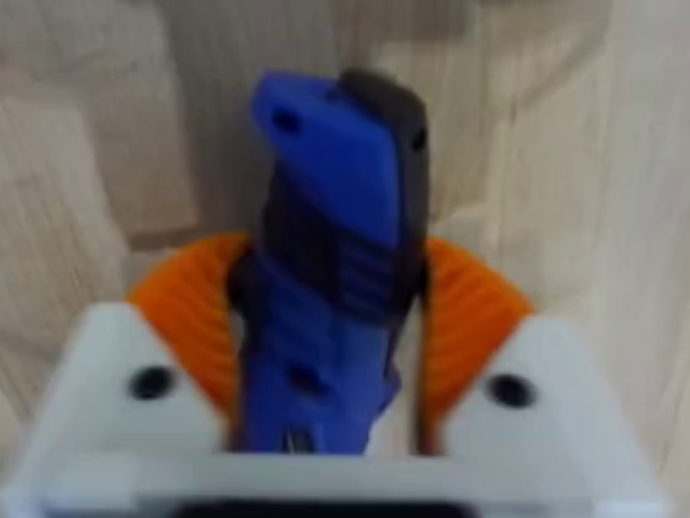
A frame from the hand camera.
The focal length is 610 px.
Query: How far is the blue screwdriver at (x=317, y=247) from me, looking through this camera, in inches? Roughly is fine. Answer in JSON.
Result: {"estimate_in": 7}
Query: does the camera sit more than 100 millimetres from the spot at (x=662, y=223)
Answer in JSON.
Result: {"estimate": true}
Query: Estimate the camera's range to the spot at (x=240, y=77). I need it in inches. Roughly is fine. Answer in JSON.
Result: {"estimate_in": 7}
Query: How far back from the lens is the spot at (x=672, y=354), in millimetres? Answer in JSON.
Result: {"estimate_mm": 302}
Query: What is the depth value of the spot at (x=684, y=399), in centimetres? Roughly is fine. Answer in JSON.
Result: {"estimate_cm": 32}
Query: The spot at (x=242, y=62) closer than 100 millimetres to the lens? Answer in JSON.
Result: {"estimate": false}
